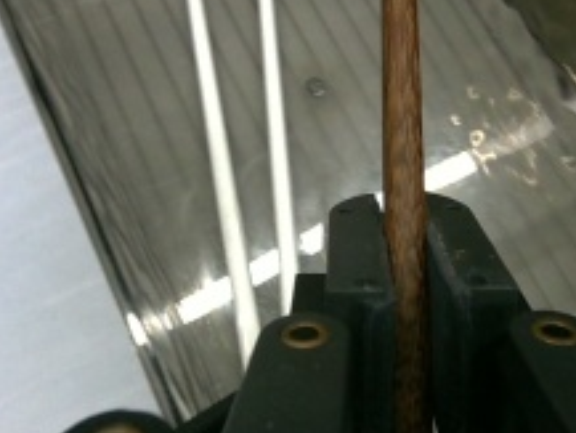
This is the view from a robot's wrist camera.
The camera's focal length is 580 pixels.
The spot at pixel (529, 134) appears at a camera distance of 20.5 centimetres.
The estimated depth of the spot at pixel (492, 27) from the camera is 21.4 centimetres.
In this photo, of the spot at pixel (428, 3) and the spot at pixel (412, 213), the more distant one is the spot at pixel (428, 3).
